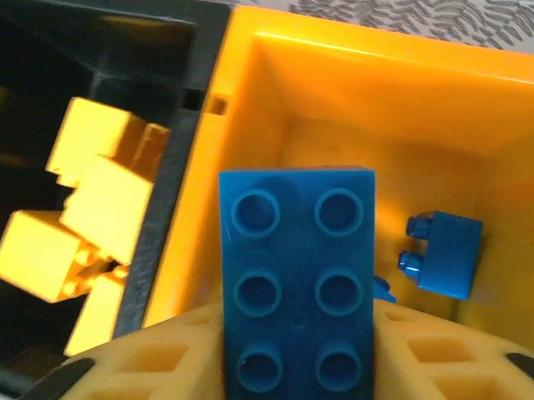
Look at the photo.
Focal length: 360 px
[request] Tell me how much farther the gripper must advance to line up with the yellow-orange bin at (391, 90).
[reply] 5.7 centimeters from the fingertips.
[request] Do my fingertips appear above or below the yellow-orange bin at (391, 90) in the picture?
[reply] In the picture, the fingertips are below the yellow-orange bin at (391, 90).
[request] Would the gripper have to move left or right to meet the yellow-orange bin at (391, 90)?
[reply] Going by the photo, right.
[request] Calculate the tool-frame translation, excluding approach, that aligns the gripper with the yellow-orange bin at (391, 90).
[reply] Move 3.4 centimeters right and 4.8 centimeters up.
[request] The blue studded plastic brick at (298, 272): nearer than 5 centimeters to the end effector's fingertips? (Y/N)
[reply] Y.
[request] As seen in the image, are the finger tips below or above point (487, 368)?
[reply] The finger tips appear above point (487, 368) in the image.
